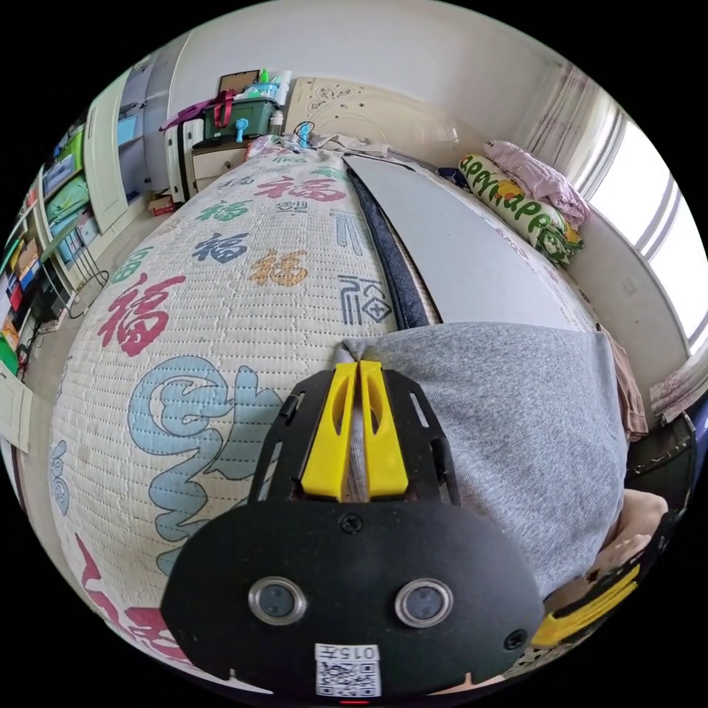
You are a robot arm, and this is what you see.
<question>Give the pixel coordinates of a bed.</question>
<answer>(x=221, y=310)</answer>
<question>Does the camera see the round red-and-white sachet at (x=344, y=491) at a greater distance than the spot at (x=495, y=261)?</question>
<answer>No round red-and-white sachet in view, so I can't say.</answer>
